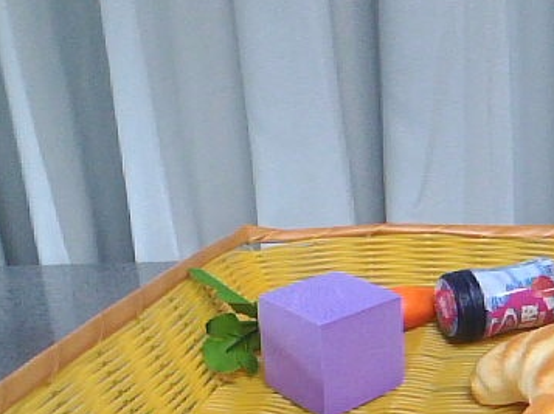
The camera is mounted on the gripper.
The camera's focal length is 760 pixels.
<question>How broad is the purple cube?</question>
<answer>8.1 cm</answer>
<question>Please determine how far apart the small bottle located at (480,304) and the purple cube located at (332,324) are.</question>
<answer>12.8 cm</answer>
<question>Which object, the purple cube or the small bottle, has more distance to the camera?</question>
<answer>The small bottle</answer>
